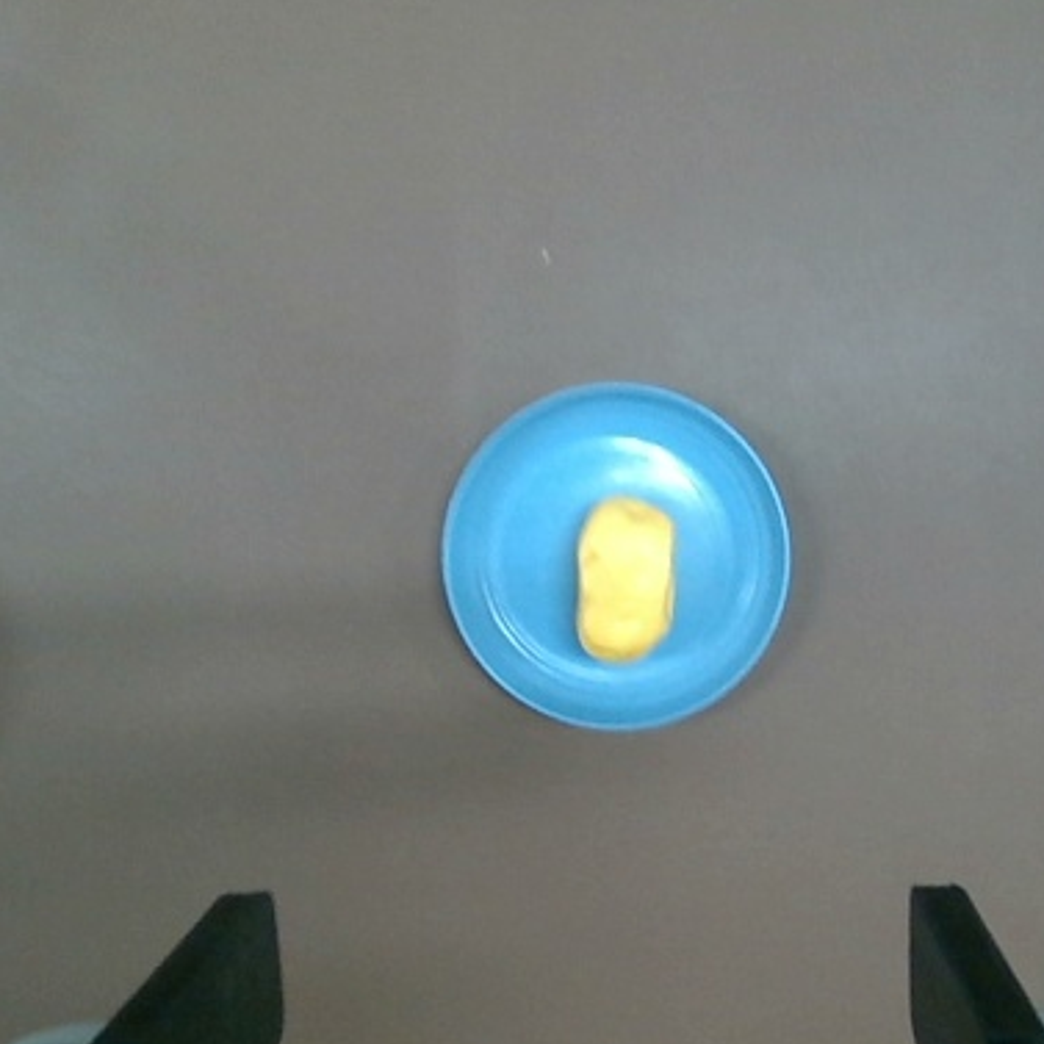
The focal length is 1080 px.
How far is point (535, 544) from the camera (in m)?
0.624
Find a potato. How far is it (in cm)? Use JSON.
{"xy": [624, 582], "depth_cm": 58.1}
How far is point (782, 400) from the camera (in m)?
0.624
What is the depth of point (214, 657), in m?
0.633
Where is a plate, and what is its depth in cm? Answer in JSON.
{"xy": [508, 574], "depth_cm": 62.4}
